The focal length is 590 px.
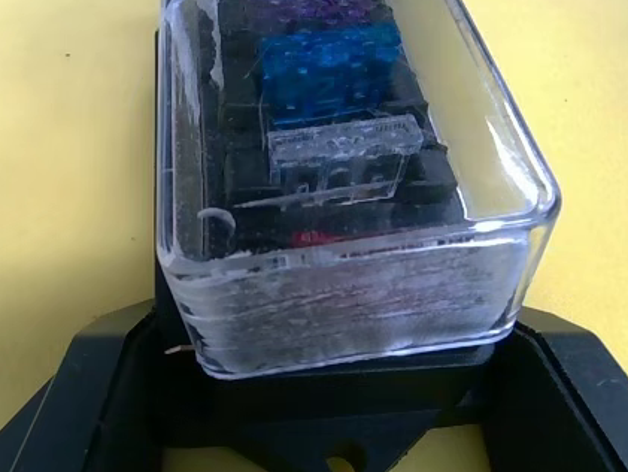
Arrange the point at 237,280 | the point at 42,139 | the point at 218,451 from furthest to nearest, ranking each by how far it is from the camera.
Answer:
the point at 42,139 > the point at 218,451 > the point at 237,280

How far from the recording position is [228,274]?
0.203 ft

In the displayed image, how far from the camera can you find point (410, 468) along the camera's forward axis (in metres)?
0.090

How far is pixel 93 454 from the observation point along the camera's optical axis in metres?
0.058

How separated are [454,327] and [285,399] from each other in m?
0.024

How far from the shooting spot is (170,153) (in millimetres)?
76

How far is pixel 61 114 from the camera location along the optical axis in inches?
5.31

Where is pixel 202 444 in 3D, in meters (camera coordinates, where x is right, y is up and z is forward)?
(-0.017, -0.031, 0.085)

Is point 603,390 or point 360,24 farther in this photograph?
point 360,24

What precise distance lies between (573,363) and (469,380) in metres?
0.014

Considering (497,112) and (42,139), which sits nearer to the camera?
(497,112)

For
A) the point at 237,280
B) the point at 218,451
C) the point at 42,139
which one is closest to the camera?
the point at 237,280

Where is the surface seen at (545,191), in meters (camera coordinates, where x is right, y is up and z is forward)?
(0.025, 0.005, 0.068)

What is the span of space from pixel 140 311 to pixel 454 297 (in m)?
0.042

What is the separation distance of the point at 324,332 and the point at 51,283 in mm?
62

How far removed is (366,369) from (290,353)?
1.1 centimetres

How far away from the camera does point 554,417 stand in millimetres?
70

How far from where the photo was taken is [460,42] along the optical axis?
0.304 ft

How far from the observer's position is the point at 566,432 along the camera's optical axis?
0.222ft

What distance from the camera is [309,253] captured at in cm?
6.3

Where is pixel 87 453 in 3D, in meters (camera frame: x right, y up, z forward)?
(-0.023, -0.022, 0.058)

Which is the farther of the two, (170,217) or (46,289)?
(46,289)

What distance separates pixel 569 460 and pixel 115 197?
0.304 feet
